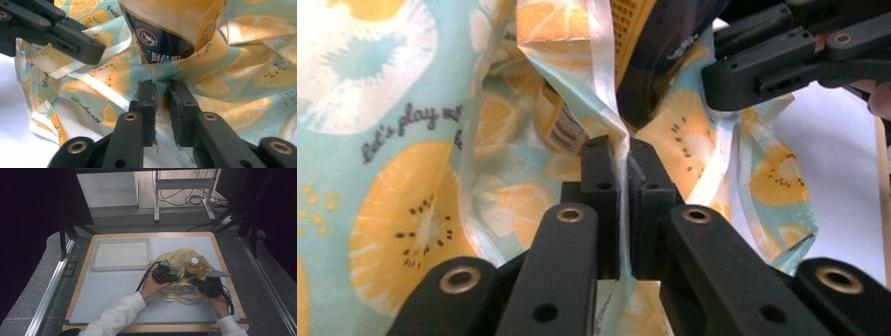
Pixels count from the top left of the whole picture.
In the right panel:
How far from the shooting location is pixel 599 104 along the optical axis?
0.103m

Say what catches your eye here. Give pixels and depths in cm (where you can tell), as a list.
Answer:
- cloth (383, 104): 8.4 cm
- bottle (650, 35)

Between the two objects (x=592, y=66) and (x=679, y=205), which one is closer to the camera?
(x=679, y=205)

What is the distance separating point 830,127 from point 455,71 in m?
0.294

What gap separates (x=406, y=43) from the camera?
0.091 metres

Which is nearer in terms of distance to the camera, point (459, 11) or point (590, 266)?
point (590, 266)

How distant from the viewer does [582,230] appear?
70 millimetres

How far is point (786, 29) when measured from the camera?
155 mm

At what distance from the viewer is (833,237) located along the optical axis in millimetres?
208

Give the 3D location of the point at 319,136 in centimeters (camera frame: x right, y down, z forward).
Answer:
(-6.7, -0.8, 8.0)

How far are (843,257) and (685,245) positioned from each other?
196 millimetres

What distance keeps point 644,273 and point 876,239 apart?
8.53 inches

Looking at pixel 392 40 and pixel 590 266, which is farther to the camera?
pixel 392 40

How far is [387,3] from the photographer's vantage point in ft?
0.307

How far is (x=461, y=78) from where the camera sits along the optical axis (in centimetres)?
9.3

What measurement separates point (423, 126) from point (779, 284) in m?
0.087

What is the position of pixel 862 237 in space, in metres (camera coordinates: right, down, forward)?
(0.175, 0.045, 0.215)

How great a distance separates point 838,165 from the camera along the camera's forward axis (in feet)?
0.813
